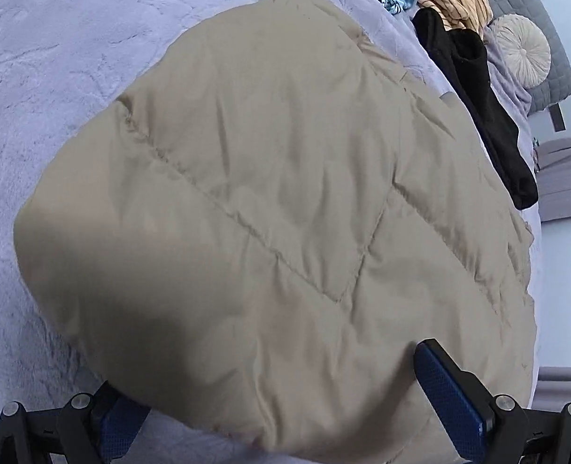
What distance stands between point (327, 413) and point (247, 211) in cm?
8.5

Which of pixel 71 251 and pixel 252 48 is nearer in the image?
pixel 71 251

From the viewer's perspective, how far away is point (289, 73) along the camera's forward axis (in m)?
0.129

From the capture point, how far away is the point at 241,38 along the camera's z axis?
122mm

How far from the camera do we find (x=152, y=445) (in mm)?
95

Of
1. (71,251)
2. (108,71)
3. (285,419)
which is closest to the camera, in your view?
(71,251)

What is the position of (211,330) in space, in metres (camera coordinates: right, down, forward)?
(-0.022, 0.029, 0.082)

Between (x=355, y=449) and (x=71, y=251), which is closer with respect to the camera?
(x=71, y=251)

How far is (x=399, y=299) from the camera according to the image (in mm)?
126

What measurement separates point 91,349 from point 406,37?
1.462ft

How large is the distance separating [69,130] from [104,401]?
110 mm

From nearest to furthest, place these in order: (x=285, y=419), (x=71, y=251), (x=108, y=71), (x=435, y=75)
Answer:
(x=71, y=251) < (x=285, y=419) < (x=108, y=71) < (x=435, y=75)

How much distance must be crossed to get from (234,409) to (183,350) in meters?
0.027

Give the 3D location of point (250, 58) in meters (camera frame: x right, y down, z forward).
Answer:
(-0.017, -0.082, 0.120)

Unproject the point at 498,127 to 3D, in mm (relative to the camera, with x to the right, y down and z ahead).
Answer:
(489, -256, 510)

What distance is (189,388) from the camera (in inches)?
3.00

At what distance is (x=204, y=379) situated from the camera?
78 millimetres

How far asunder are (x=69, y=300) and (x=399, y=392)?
136mm

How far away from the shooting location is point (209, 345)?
80 millimetres

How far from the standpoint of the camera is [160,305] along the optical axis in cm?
7.5

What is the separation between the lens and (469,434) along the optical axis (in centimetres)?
5.6

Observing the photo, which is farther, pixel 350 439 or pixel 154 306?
pixel 350 439

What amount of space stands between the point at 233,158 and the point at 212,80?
3.7 centimetres
